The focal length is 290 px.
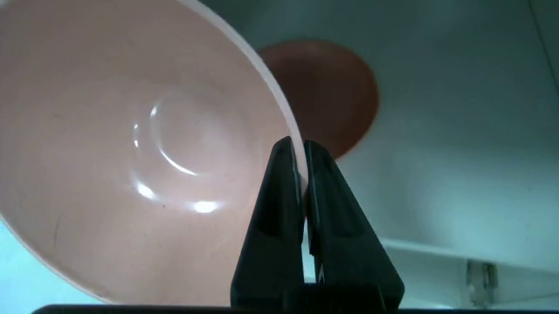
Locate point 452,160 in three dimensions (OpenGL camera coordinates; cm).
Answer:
(14.3, -0.3, -23.8)

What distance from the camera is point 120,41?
129mm

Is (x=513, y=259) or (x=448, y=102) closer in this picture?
(x=513, y=259)

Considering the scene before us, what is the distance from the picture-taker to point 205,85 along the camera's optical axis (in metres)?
0.14

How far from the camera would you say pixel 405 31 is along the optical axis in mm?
328

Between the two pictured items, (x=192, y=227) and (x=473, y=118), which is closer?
(x=192, y=227)

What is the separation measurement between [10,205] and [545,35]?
1.430 feet

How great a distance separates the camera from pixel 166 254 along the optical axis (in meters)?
0.16

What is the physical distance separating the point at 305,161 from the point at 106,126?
120 millimetres

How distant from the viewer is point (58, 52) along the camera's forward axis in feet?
0.41

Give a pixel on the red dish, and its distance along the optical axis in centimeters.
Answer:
(327, 88), 30.4 centimeters

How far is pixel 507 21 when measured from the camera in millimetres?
311

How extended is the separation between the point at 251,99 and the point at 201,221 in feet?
0.25

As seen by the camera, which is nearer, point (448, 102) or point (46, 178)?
point (46, 178)

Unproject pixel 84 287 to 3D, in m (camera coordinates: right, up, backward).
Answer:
(-0.100, -0.066, -0.144)

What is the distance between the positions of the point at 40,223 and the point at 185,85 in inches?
3.96

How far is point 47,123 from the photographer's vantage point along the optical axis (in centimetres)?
14.2

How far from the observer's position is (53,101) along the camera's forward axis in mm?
139
